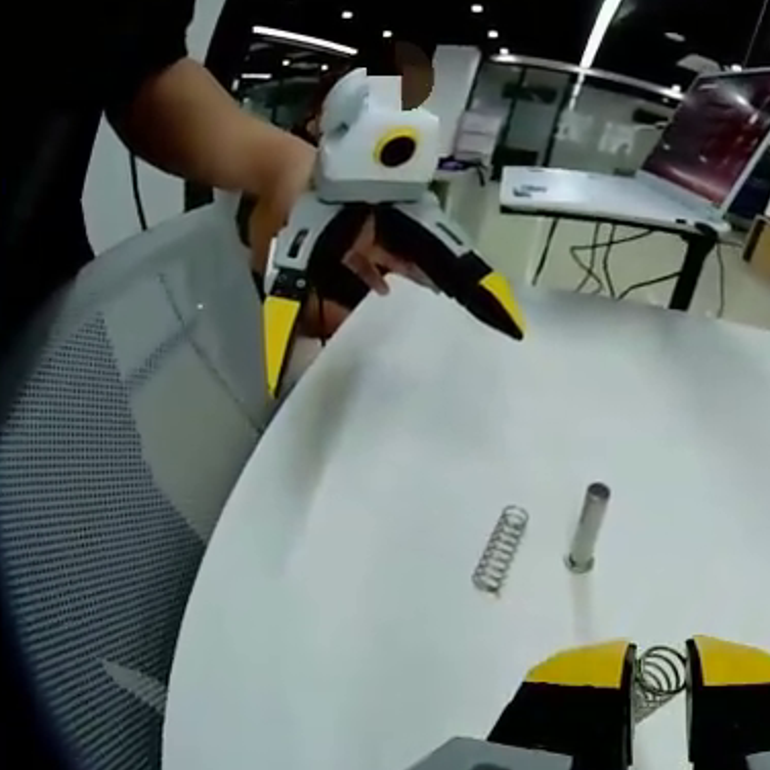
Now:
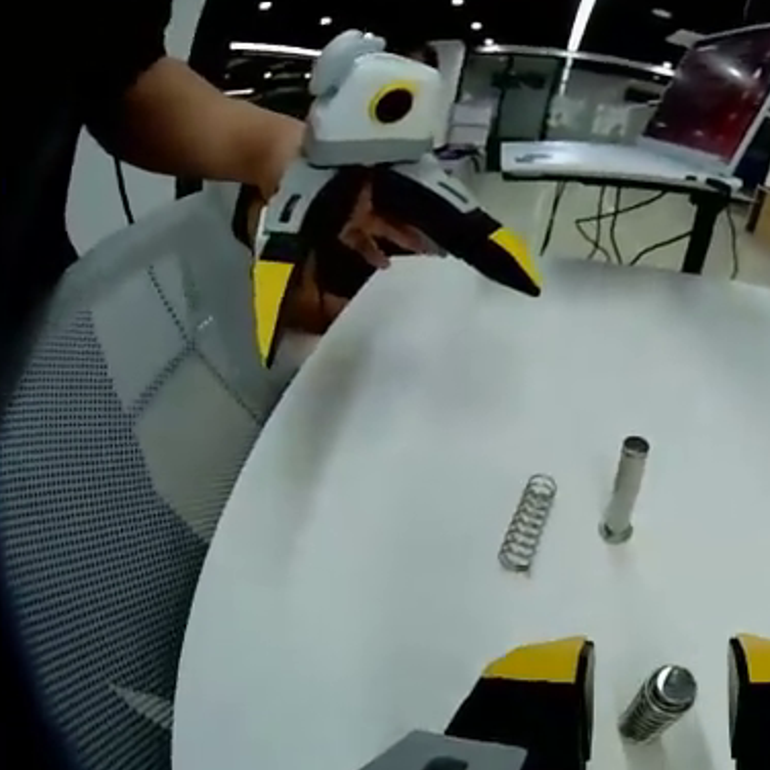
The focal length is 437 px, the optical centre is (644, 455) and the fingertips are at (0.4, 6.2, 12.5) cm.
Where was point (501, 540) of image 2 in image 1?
[475, 563]
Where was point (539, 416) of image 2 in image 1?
[518, 450]
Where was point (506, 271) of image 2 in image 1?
[494, 314]
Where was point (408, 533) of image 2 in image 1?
[394, 551]
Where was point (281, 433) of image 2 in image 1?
[278, 443]
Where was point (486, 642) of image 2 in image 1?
[460, 653]
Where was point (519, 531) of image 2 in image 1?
[492, 556]
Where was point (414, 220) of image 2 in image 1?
[412, 255]
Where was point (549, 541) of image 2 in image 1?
[519, 566]
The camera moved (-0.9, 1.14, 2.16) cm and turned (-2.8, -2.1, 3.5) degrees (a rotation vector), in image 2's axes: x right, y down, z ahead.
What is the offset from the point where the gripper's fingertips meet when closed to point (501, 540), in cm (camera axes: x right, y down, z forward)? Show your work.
In image 1: (475, 563)
Lens distortion: too large to triangulate
Estimated depth: about 19.6 cm
Right of the camera: about -6.8 cm
Down from the camera: about 4.0 cm
Offset = (right, down, depth) - fingertips = (-6.8, 4.0, 19.6) - (0.4, 6.2, 12.5) = (-7.2, -2.2, 7.1) cm
If I closed now, would that point be between the fingertips? no
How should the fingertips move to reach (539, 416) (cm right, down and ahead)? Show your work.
In image 1: (518, 450)
Lens distortion: small
With the camera's turn undone = (518, 450) rotated by (2.8, 2.1, -3.5) degrees = (534, 436)
Shift in y = 436 - 416 = 20 px
Pixels from centre = 436 - 455 = -19 px
Depth = (focal length * move down - pixels from centre * move ahead) / shift = (437 * 1.14 - (-19) * 2.16) / 20 = (498.18 - (-41.04)) / 20 = 539.22 / 20 = 27.0 cm
Right of the camera = (x - centre x) * depth / focal length = (539 - 644) * 27.0 / 437 = -6.5 cm
Down from the camera = (y - centre y) * depth / focal length = (416 - 455) * 27.0 / 437 = -2.4 cm
Offset = (right, down, depth) - fingertips = (-6.5, -2.4, 27.0) - (0.4, 6.2, 12.5) = (-6.9, -8.6, 14.5) cm
If I closed now, would that point be between the fingertips? no
